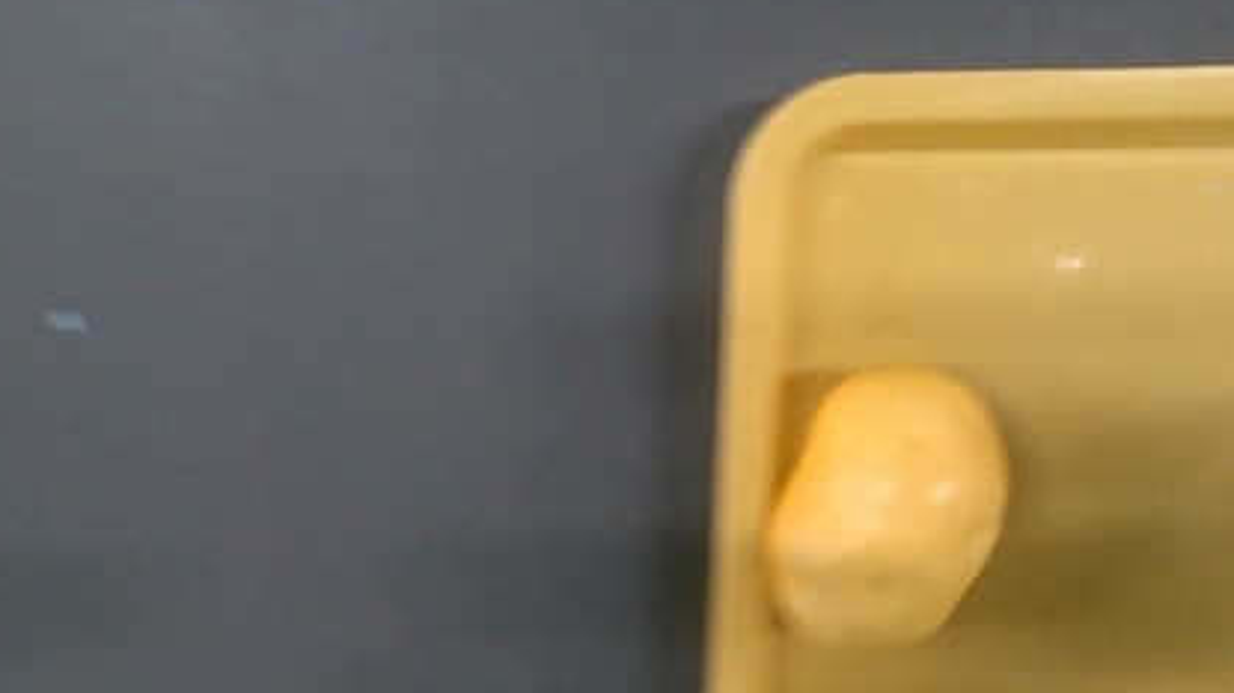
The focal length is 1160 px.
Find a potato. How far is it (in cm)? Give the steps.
Location: (890, 513)
Edges: (835, 644), (947, 375)
Apparent size = sqrt((947 - 835)^2 + (644 - 375)^2) = 291 px
True size ≈ 9.0 cm
Distance = focal length * true size / apparent size = 1160 * 9.0 / 291 = 35.9 cm
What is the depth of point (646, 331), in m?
0.389
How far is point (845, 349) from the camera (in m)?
0.381
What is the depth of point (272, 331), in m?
0.401
